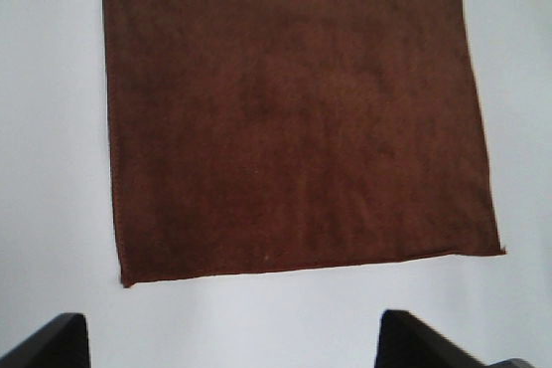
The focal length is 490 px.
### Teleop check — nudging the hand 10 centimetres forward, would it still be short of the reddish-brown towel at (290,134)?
Yes

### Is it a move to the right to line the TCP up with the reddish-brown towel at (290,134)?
Yes

